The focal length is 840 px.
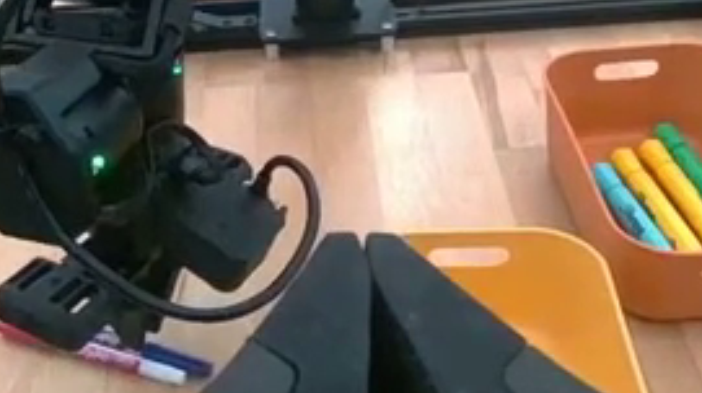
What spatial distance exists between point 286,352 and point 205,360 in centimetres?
47.7

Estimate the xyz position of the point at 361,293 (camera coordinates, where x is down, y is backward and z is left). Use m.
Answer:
(0.010, -0.086, -0.001)

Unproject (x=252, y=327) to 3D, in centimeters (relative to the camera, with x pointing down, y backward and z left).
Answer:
(8.4, -55.4, 6.5)

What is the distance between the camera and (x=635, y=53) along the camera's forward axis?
633 millimetres

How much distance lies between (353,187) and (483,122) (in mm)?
130

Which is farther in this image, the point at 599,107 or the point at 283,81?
the point at 283,81

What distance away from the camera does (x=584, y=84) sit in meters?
0.643

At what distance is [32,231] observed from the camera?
371 millimetres

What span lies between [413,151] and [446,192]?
5.2 cm

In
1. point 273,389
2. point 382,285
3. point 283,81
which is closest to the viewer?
point 273,389

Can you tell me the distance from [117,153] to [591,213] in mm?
320

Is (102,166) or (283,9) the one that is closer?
(102,166)

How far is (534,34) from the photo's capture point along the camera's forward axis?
2.585 feet

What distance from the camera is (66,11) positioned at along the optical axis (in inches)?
14.64

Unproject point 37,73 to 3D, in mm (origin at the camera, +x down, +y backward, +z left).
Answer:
(-52, -342, 132)

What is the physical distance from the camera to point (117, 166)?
375mm

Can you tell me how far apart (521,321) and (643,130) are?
219 millimetres

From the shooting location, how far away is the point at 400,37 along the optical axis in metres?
0.788

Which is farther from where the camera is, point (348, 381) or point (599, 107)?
point (599, 107)

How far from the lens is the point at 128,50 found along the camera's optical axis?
367mm

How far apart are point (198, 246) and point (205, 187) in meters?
0.032

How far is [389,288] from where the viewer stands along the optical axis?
0.089 m

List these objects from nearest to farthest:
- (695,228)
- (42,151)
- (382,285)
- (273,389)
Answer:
(273,389) → (382,285) → (42,151) → (695,228)
